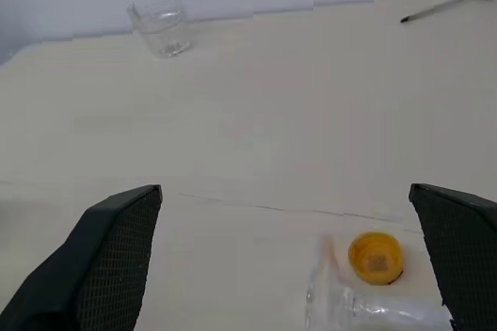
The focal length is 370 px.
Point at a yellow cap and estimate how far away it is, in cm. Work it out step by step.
Location: (376, 252)
Endpoints: (349, 258), (402, 258)
Span in the image = 402 - 349 = 53 px
Physical span ≈ 3.0 cm
Distance from the camera = focal length * physical span / span in the image = 370 * 3.0 / 53 = 20.9 cm
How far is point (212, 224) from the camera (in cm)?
29.3
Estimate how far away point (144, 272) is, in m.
0.087
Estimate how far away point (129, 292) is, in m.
0.076
